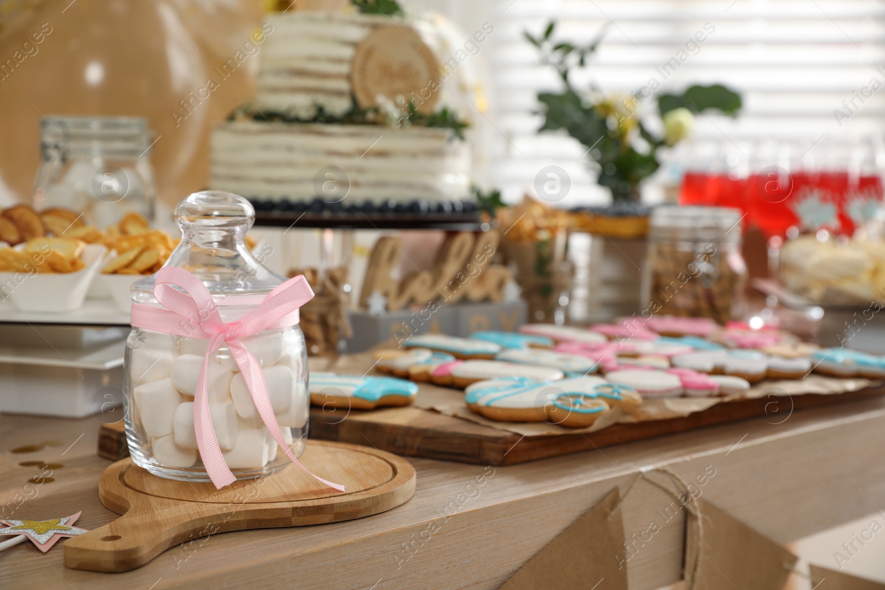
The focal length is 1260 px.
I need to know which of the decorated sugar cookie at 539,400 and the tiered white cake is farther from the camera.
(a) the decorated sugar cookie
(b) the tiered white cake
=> (b)
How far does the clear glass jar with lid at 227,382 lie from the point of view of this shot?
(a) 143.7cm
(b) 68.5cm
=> (b)
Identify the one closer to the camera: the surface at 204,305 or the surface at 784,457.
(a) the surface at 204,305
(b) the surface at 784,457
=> (a)
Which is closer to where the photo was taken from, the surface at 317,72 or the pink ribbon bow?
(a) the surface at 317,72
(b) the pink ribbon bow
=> (b)
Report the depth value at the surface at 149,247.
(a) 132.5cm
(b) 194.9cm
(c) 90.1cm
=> (c)
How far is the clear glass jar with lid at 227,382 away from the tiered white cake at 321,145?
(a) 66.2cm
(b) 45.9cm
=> (b)
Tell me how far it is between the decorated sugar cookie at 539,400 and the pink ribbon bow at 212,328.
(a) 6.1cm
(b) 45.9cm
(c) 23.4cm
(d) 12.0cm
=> (c)
